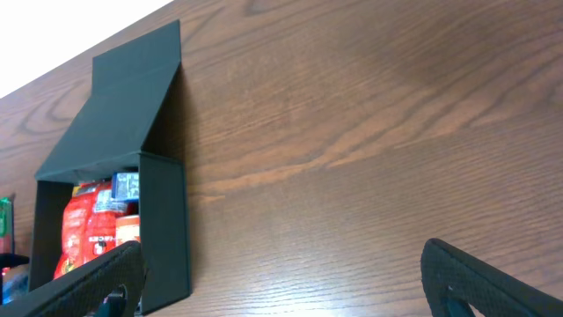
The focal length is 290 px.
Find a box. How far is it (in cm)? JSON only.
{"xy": [100, 149], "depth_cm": 37.7}
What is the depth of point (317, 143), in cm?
34.3
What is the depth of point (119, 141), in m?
0.37
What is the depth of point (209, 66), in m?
0.43
